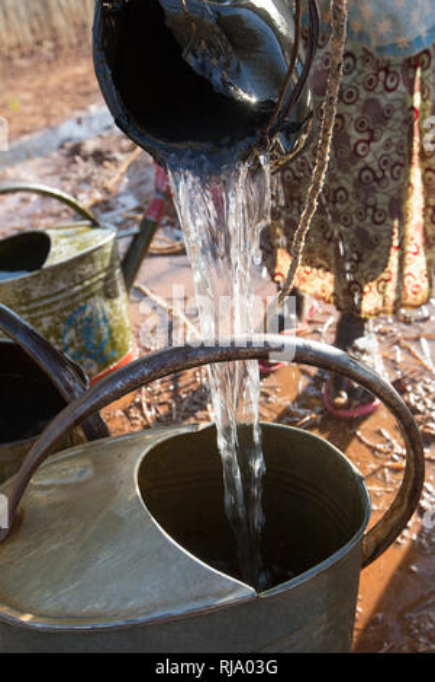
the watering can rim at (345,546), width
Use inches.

Probably around 6.1 inches.

